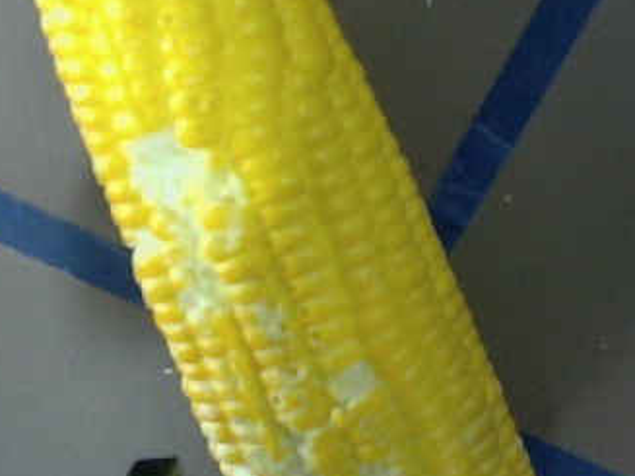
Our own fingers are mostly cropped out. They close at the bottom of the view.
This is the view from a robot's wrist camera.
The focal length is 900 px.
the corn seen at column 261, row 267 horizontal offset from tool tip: Left by 3.2 centimeters.
